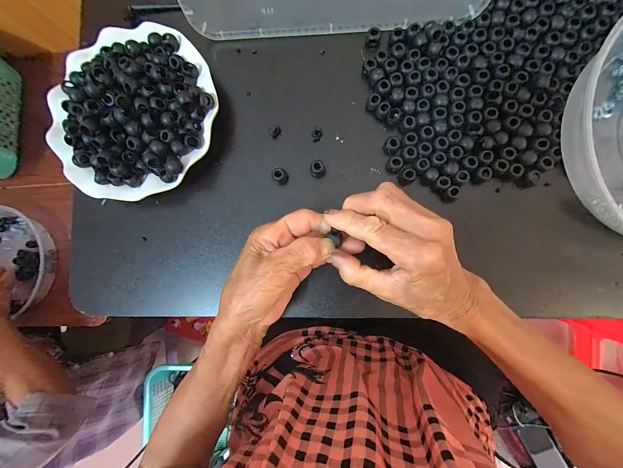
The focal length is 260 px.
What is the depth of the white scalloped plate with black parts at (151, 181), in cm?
27.2
